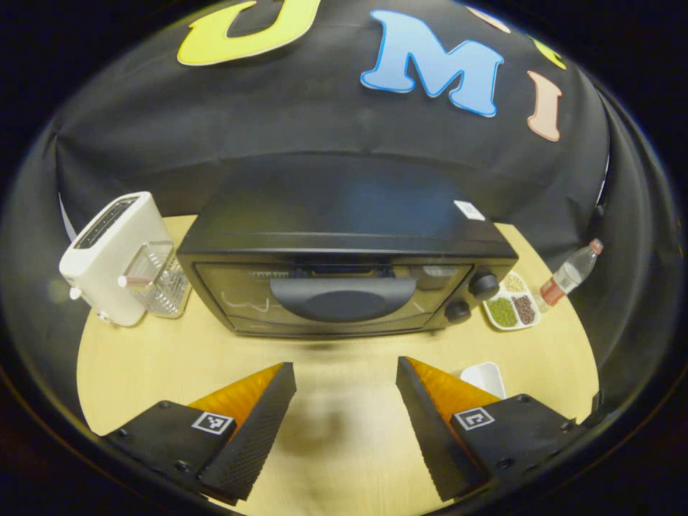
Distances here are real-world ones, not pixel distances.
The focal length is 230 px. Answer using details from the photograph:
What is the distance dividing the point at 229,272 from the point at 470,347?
34.8 centimetres

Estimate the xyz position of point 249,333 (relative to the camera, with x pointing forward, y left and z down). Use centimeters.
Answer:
(27.2, 12.5, 11.4)

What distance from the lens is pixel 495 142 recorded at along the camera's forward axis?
1.264ft

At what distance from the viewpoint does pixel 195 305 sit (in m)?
0.320

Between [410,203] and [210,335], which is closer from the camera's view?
[410,203]

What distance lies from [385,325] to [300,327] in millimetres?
104

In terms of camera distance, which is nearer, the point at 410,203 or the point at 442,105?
the point at 410,203

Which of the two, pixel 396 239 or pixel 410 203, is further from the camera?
pixel 410 203

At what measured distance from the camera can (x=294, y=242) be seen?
16.3 centimetres

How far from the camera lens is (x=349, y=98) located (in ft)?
1.104

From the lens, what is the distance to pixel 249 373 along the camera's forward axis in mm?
244

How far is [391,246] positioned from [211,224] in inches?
6.06

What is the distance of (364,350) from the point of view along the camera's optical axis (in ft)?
0.947

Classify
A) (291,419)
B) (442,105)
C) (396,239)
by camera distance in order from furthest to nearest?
(442,105)
(291,419)
(396,239)

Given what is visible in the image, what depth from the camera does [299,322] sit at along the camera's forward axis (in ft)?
0.805

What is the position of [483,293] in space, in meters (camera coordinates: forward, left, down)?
(0.196, -0.140, 0.039)

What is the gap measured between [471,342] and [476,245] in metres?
0.220

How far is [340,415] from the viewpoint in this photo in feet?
0.705

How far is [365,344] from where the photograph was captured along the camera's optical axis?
0.296 meters

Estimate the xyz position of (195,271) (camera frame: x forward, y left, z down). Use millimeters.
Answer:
(164, 125, 13)

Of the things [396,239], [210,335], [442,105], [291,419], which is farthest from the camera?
[442,105]

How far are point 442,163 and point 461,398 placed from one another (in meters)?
0.524

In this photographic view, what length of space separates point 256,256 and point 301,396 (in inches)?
8.19
